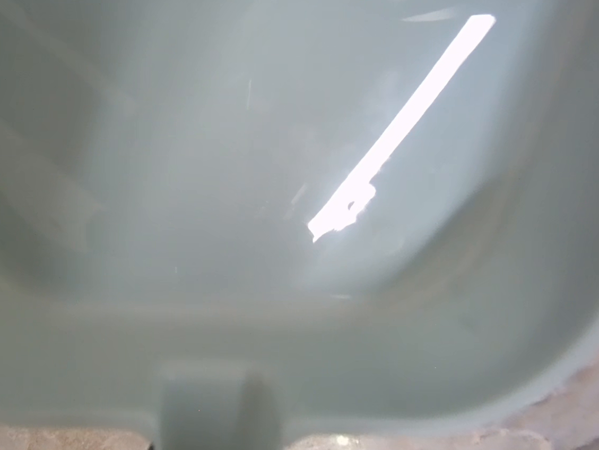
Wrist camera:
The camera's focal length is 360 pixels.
How far into the scene is the spot at pixel (299, 13), counting from the camera? Answer: 7.4 cm
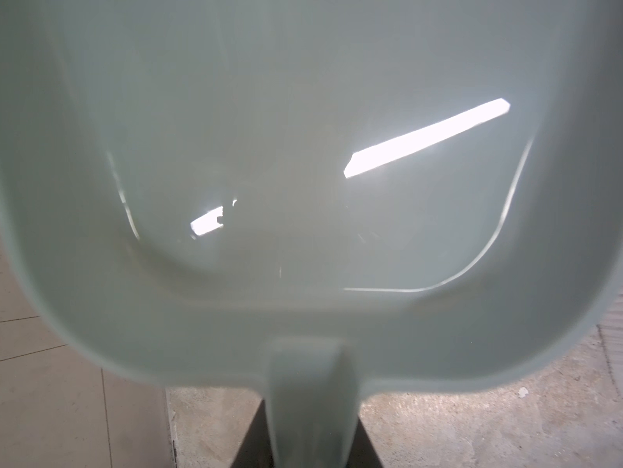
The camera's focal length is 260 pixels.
How far into the scene is the spot at pixel (215, 413), counting from the camera? Answer: 31.7 cm
